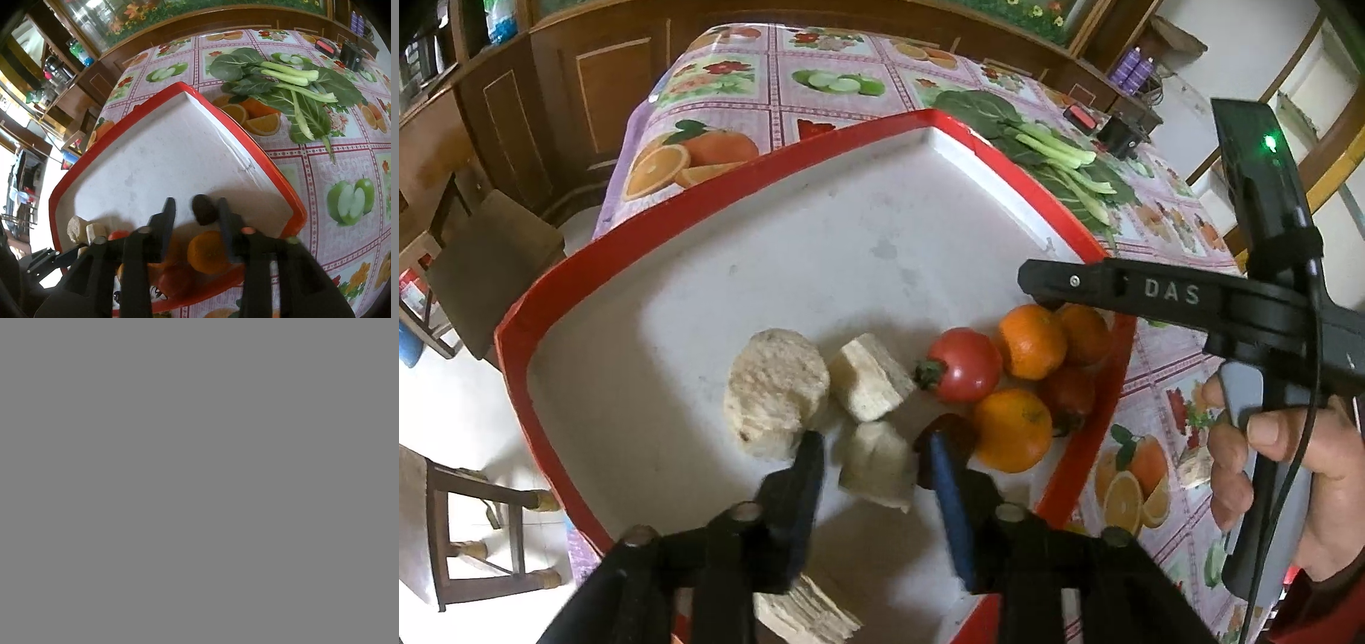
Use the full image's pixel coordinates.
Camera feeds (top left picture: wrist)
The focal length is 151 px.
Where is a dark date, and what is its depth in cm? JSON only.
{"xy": [204, 212], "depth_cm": 11.6}
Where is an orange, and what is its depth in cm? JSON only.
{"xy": [207, 251], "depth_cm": 9.0}
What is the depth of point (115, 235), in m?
0.115
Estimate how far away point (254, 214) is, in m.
0.118
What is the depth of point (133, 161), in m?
0.173
